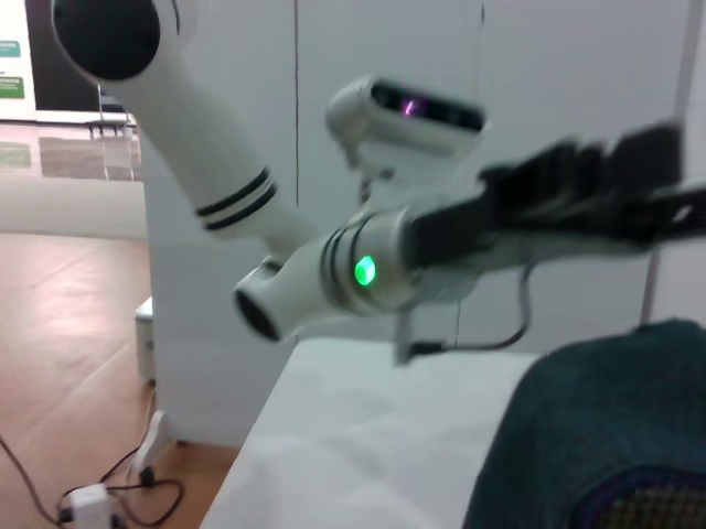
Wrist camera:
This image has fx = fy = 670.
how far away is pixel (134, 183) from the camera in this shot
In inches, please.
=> 220.5
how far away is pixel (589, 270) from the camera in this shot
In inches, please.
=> 53.4
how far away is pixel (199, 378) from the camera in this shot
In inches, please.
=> 72.3
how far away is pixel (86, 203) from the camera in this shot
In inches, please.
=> 198.2
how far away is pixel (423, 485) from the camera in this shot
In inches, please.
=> 19.6
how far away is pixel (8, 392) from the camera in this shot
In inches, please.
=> 93.8
